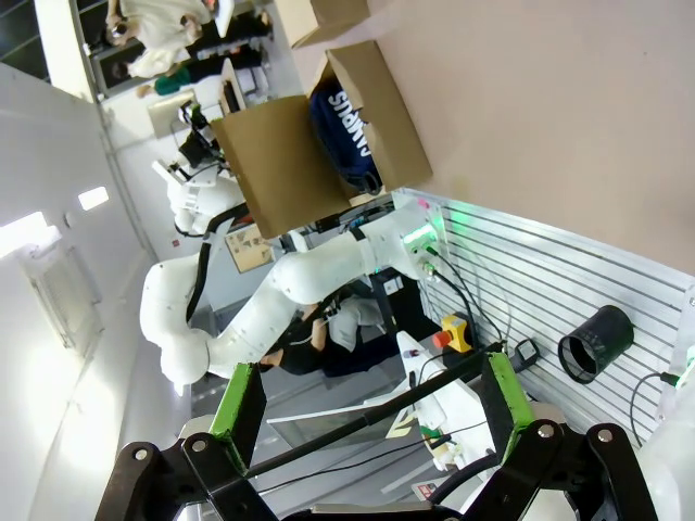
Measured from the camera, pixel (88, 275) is 9.6 feet away.
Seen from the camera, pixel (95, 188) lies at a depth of 12.9 feet.
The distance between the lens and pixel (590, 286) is 1.8 feet.
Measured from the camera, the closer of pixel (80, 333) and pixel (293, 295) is pixel (293, 295).
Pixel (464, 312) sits 3.2 feet from the camera.
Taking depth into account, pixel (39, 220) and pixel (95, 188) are 6.2 feet apart.
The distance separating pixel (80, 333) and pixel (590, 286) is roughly 10.1 feet.
